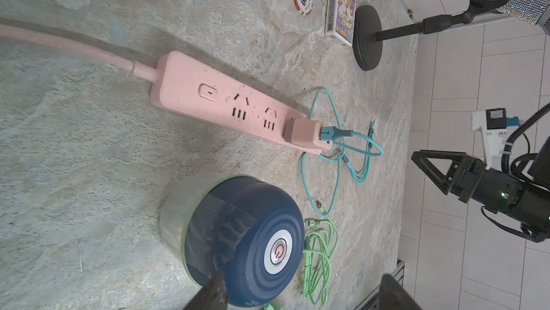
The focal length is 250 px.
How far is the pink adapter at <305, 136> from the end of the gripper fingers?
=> Looks like 18.2 centimetres.
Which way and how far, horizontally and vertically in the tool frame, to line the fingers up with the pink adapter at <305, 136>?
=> It's 0.2 centimetres to the right and 2.8 centimetres down.
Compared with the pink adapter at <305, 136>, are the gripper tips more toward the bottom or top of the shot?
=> The gripper tips are closer to the bottom edge than the pink adapter at <305, 136>.
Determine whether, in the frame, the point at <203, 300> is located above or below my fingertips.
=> In the frame, the point at <203, 300> is below the fingertips.
